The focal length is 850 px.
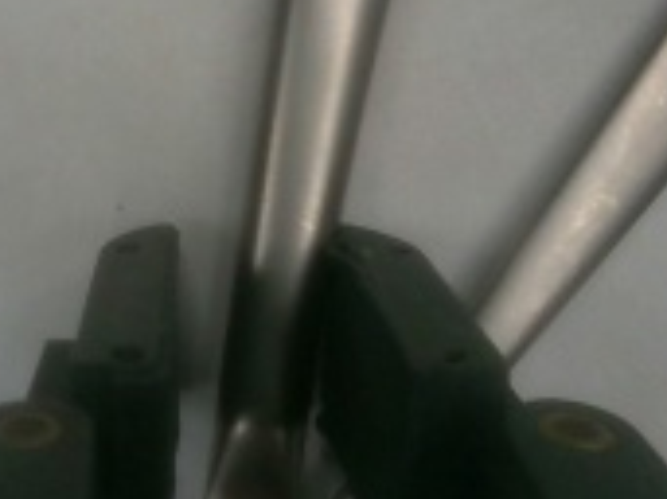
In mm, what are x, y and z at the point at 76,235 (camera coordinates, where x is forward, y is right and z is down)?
(107, -34, -2)

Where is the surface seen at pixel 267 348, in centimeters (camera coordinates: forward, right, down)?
(9.1, -0.7, 1.1)

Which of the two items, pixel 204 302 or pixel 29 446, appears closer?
pixel 29 446

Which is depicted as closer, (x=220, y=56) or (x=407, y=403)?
(x=407, y=403)

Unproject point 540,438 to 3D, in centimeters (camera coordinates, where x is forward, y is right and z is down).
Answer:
(6.8, 1.5, 1.4)

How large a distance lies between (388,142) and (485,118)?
1.3 cm

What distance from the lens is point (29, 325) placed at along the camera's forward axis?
0.108 meters

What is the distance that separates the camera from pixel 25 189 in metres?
0.105

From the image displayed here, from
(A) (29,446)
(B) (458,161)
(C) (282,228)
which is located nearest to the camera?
(A) (29,446)

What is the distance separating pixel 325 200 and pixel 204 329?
0.020 m

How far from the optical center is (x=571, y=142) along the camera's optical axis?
11.2cm

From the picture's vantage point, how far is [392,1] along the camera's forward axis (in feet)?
0.329

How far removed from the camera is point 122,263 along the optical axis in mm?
85

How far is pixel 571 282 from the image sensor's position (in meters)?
0.115

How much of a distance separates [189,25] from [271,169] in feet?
0.085

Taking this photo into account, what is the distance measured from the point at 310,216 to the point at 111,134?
3.1cm

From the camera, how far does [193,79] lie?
0.105 metres

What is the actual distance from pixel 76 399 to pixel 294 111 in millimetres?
39

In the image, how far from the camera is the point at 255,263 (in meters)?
0.091

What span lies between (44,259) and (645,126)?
0.253 ft

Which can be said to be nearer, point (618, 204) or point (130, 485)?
point (130, 485)

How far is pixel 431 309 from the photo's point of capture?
0.261ft

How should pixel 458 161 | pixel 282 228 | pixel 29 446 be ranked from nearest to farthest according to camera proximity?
pixel 29 446 < pixel 282 228 < pixel 458 161
